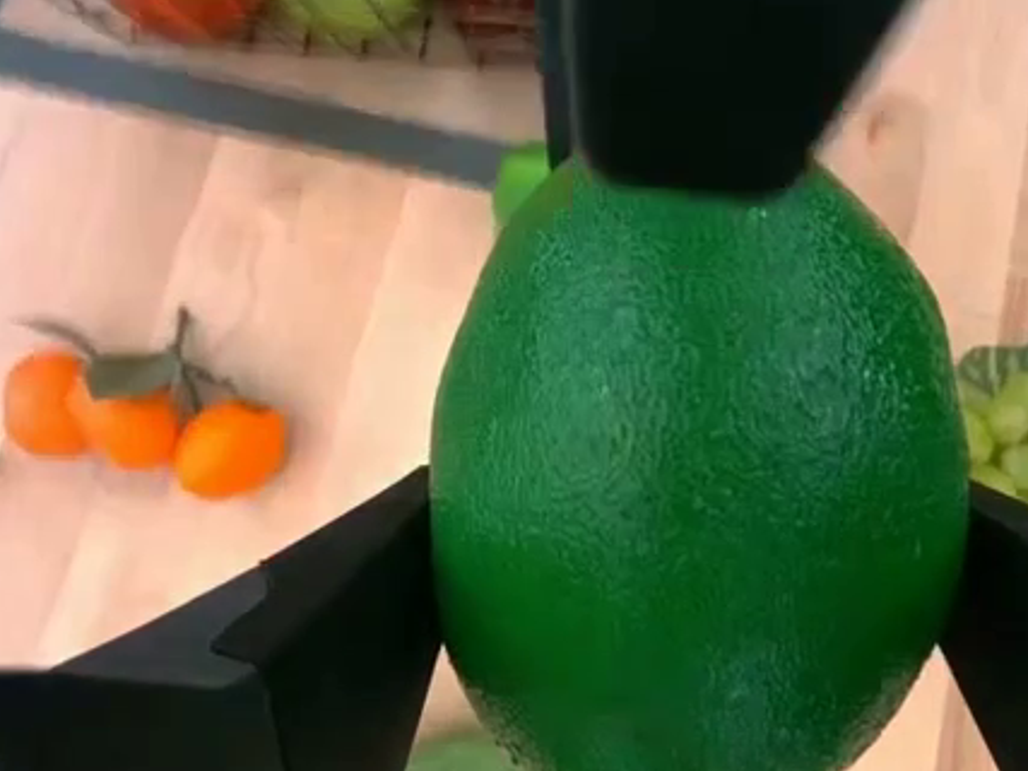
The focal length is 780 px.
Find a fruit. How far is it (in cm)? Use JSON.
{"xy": [699, 485], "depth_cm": 7.2}
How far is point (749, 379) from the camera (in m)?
0.072
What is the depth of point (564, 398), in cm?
7.4
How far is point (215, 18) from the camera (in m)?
0.353
